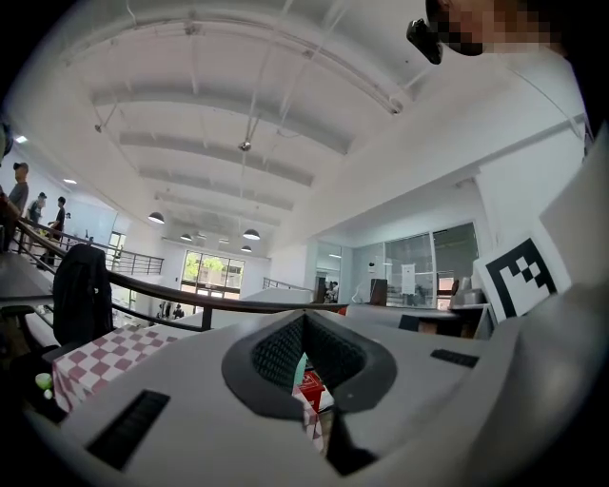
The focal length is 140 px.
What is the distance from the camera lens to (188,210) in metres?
5.319

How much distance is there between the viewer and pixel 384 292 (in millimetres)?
1518

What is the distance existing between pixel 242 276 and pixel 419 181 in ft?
23.462

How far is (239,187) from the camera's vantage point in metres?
4.348

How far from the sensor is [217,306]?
807 mm

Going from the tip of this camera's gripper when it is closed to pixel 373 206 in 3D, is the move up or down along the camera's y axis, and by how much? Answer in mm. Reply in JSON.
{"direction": "up", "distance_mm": 520}

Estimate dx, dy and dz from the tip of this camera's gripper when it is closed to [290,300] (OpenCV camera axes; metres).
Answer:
(-0.242, 1.004, 2.382)

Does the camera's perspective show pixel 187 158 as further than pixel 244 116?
Yes

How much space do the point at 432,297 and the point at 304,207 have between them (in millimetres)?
3817

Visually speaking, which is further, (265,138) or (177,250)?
(177,250)

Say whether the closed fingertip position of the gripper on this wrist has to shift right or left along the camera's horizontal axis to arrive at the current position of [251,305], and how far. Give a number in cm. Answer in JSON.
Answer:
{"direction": "left", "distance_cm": 36.2}

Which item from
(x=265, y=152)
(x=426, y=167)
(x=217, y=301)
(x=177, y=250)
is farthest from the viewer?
(x=177, y=250)

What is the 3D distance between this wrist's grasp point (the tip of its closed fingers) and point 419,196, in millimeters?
1947

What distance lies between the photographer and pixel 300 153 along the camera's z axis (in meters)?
2.886

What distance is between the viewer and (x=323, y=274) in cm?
444.7

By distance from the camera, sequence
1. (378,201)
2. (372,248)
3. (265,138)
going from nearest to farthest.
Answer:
(378,201), (265,138), (372,248)

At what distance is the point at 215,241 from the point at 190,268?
75.23 inches

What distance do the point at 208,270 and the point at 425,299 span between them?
8.107m

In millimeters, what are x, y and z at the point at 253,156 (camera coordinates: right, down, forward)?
(-1208, -2076, 3069)

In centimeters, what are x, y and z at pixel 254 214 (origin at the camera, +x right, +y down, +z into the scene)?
(-206.2, -116.3, 579.9)

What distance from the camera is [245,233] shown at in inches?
163.42

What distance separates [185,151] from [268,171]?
217.9 centimetres

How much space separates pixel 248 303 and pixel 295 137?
8.569 ft

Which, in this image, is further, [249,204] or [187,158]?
[249,204]

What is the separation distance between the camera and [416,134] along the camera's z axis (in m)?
1.201

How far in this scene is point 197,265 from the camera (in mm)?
6091

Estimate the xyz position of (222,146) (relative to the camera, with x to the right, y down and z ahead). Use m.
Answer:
(-1.906, -2.258, 2.727)
